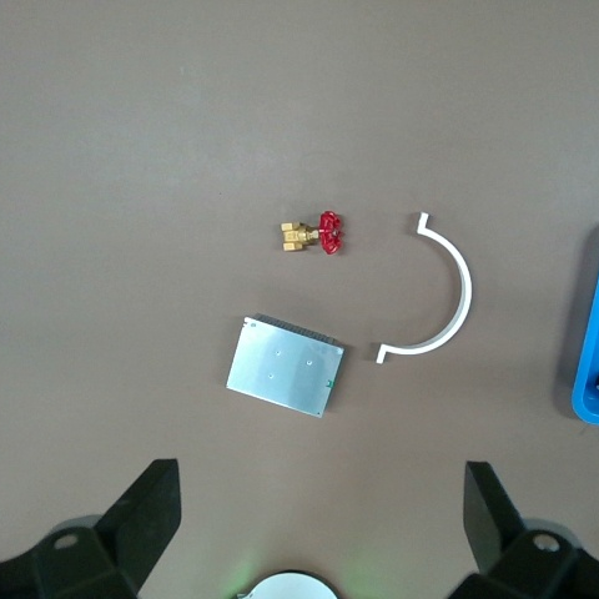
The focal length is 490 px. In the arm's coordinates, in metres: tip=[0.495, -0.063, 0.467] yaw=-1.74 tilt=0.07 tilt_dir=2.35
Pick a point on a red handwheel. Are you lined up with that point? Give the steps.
Red handwheel: at (330, 230)
Where the gripper would land: (358, 301)
Offset right in the picture ≈ -0.031 m
Offset up in the picture ≈ 0.092 m
Picture right, in the arm's axes = (cos(yaw), sin(yaw)) = (cos(-1.74), sin(-1.74)) = (-0.168, -0.986)
Picture up, in the arm's axes = (-sin(yaw), cos(yaw)) = (0.986, -0.168)
Move = offset right · picture right + offset up · picture up = -0.031 · (-0.168, -0.986) + 0.092 · (0.986, -0.168) = (0.096, 0.015) m
New position = tip + move = (0.495, -0.063) + (0.096, 0.015) = (0.591, -0.048) m
Length of the move = √(0.096² + 0.015²) = 0.097 m
Lined up (within 0.02 m)? 0.097 ≥ 0.02, so no
